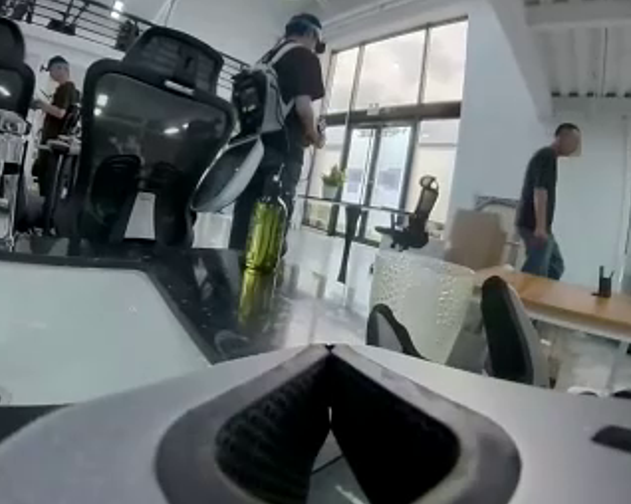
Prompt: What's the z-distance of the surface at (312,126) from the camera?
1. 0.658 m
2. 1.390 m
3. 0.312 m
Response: 2.

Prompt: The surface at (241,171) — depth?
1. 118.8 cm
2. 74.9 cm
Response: 1.

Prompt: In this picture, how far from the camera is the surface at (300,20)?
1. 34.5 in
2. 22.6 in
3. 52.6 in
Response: 3.

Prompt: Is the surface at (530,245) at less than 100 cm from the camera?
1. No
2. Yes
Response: 1.

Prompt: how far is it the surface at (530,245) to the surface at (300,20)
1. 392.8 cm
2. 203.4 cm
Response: 2.

